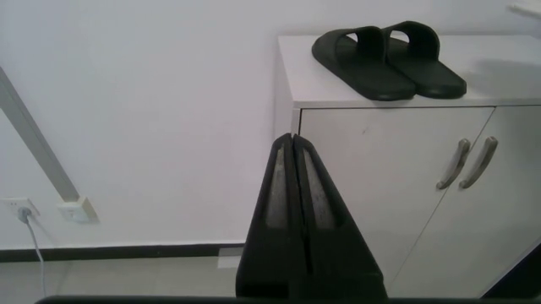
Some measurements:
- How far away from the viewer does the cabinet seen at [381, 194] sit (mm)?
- Maybe 414 mm.
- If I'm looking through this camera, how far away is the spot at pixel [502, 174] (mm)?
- I'd say 408 mm.
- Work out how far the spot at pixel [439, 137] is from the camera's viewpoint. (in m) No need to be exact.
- 0.35 m, roughly.
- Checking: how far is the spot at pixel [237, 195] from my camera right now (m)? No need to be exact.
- Its depth is about 0.78 m.
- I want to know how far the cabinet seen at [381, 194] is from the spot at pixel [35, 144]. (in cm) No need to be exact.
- About 75 cm, straight-line.
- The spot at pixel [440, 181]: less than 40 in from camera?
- Yes
